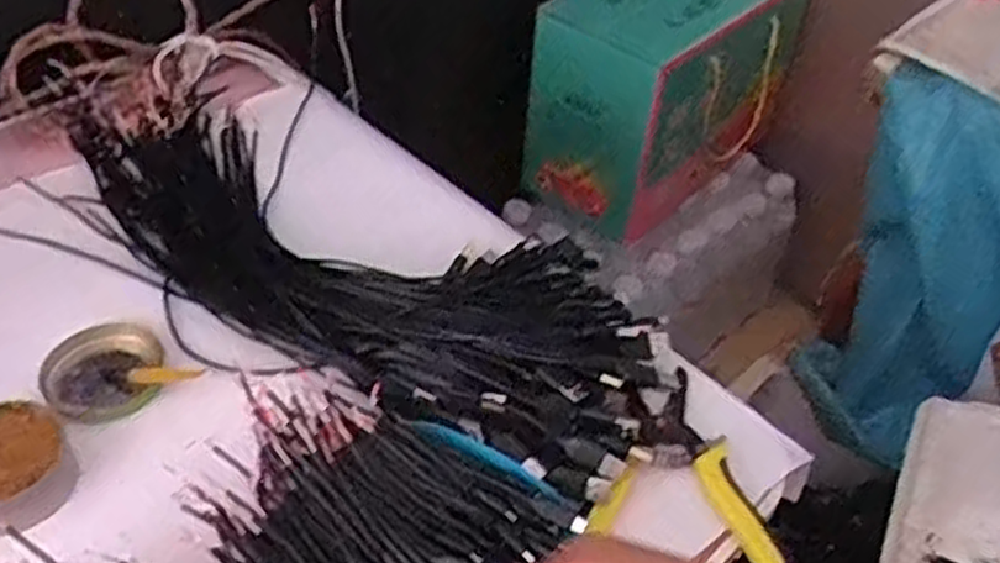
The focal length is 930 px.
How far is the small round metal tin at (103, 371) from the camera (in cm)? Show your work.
Edges: (41, 363), (163, 363)
Real span ≈ 7.1 cm
Span in the image = 163 - 41 = 122 px
Depth = focal length · real span / span in the image = 930 · 7.1 / 122 = 54.1 cm
